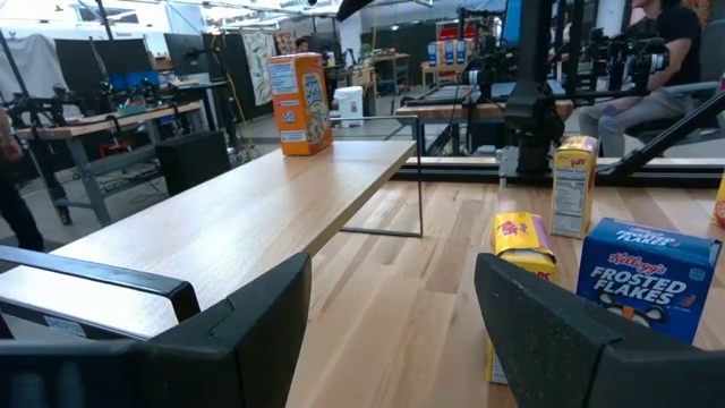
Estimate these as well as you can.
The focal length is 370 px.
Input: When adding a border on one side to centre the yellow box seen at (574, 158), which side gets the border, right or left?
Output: Right
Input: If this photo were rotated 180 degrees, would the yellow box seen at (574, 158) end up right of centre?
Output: No
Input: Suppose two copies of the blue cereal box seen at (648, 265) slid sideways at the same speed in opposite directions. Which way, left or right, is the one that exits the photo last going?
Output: Left
